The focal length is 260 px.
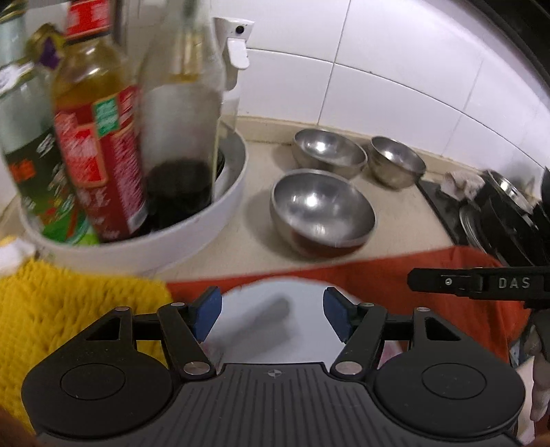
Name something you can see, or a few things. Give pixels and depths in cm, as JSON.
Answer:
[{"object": "largest bowl", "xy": [323, 210], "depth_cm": 29.9}, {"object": "small bowl", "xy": [397, 165], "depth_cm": 36.1}]

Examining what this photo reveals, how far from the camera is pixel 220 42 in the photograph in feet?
0.706

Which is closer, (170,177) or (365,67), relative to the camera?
(170,177)

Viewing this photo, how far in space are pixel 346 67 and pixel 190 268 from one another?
402mm

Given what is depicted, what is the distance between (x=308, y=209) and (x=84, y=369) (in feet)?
0.887

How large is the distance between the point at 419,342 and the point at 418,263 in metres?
0.270

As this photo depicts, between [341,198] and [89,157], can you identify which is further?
[341,198]

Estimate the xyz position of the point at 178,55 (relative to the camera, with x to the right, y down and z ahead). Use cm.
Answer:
(-6.0, -11.1, 12.5)

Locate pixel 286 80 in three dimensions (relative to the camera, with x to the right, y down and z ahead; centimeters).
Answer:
(2.1, -25.8, 38.2)

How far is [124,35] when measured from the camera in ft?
0.548

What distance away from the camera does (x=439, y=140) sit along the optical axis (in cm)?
47.7

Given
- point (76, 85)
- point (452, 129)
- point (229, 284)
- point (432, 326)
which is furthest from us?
point (452, 129)

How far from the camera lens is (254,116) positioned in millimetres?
426

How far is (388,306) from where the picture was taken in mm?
245

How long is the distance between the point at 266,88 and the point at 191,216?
292 mm

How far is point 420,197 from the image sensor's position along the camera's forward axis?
0.430 meters

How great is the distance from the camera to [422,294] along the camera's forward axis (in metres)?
0.262

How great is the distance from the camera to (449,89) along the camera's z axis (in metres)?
0.382
